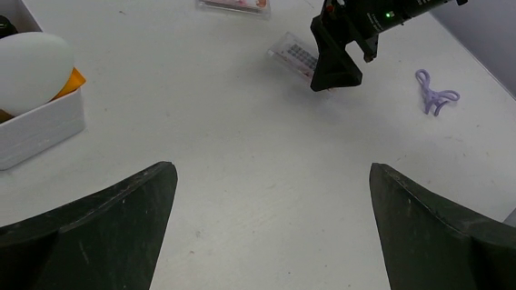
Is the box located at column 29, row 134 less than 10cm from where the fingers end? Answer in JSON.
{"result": false}

